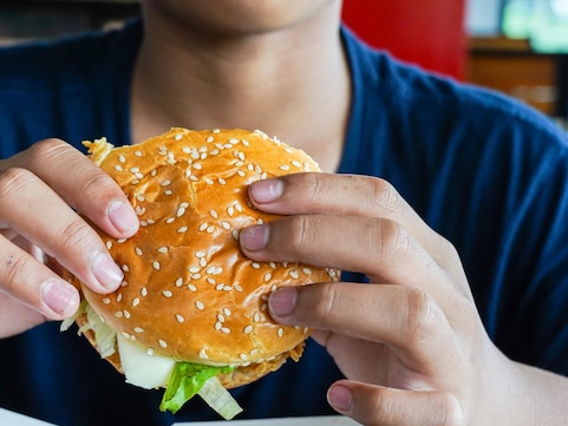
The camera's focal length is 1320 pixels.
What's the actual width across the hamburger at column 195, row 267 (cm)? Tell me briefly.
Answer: 11.1 centimeters
